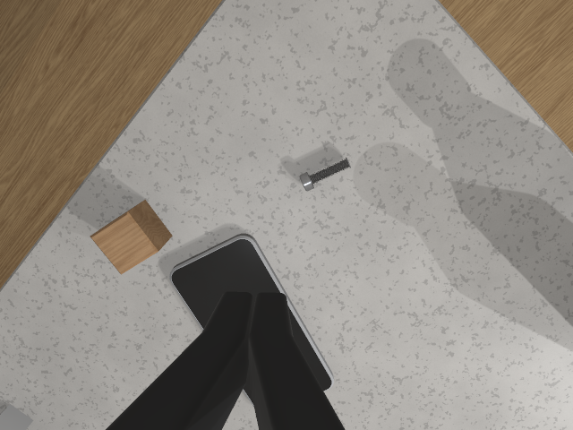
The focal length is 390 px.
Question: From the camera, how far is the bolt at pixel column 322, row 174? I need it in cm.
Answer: 26.2

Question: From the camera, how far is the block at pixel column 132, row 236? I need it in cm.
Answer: 25.4

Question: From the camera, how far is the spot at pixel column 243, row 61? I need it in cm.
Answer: 25.1

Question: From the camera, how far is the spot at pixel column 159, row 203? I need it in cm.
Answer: 28.2

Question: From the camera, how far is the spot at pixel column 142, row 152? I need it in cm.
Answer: 27.1

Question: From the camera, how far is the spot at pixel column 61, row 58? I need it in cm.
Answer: 111.6

